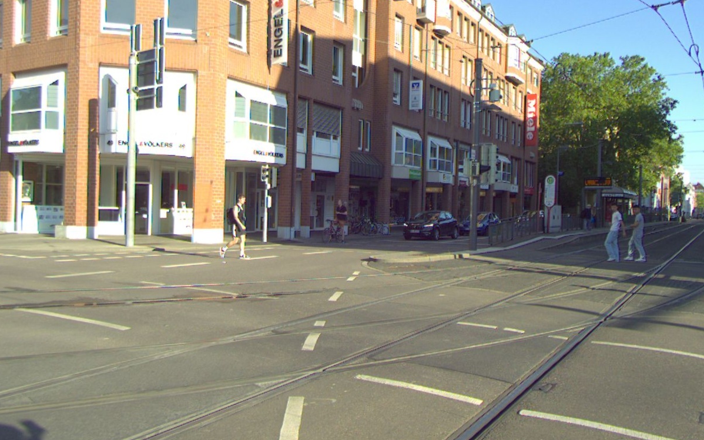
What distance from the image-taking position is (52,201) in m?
23.9

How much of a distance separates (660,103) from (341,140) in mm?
58064

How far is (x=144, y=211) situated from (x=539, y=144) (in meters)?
61.1

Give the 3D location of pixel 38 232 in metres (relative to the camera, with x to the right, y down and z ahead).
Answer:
(-12.00, 0.48, 21.22)

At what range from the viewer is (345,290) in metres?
9.61

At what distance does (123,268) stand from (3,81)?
16.5 metres

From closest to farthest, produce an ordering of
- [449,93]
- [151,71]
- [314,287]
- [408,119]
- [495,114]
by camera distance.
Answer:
[314,287]
[151,71]
[408,119]
[449,93]
[495,114]

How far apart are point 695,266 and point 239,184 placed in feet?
65.3

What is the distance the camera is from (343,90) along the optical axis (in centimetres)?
3100

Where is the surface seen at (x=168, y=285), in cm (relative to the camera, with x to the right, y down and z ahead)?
(-307, 105, 945)

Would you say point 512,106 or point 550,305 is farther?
point 512,106

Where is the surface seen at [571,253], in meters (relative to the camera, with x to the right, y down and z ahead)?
(6.73, 0.99, 18.52)

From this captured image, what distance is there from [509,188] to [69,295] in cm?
5738

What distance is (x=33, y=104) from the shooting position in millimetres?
21396

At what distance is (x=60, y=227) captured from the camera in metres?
21.0

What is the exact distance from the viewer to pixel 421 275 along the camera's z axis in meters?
11.9

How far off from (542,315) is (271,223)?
2533cm

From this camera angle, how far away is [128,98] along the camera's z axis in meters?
19.1

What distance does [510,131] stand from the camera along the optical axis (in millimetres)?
58272

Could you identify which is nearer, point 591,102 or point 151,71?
point 151,71

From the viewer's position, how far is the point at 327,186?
35.9m

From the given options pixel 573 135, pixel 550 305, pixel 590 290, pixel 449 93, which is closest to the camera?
pixel 550 305

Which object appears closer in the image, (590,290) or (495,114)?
(590,290)
